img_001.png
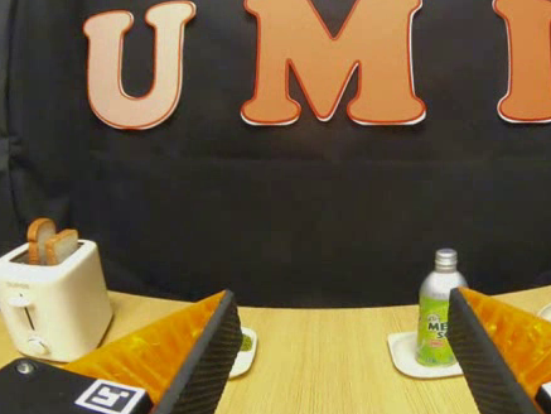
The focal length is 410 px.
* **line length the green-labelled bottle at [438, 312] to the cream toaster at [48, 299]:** 48.6 cm
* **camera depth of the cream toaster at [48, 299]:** 47.2 cm
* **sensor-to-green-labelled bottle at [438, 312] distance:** 46.3 cm
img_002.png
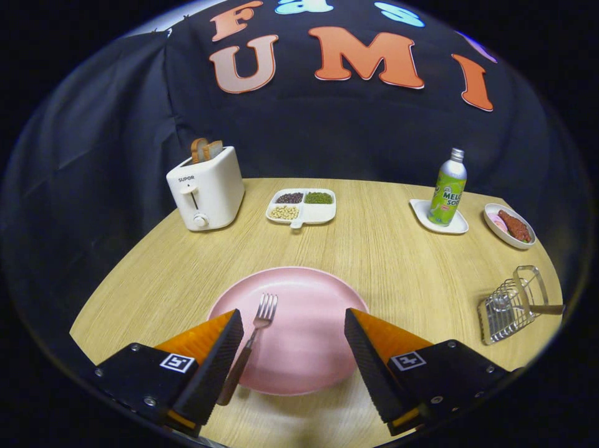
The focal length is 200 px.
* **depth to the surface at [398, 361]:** 6.1 cm
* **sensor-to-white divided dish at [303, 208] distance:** 47.4 cm
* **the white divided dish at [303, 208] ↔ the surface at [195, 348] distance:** 41.8 cm
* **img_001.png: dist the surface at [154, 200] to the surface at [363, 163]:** 45.4 cm
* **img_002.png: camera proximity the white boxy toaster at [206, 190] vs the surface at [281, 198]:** the white boxy toaster at [206, 190]
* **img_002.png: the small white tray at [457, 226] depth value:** 37.6 cm
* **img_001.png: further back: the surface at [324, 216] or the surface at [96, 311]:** the surface at [324, 216]
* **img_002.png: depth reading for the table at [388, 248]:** 35.3 cm
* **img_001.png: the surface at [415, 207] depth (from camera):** 77.4 cm
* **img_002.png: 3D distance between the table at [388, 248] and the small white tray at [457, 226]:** 21.1 cm
